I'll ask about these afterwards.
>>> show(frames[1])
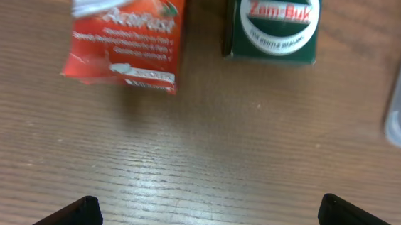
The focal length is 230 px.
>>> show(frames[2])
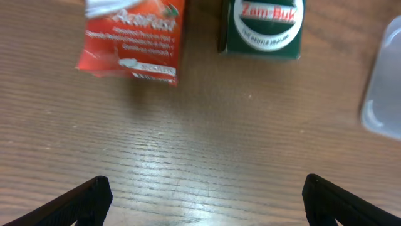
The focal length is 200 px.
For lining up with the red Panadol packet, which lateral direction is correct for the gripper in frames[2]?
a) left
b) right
a) left

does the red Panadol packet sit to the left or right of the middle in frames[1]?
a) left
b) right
a) left

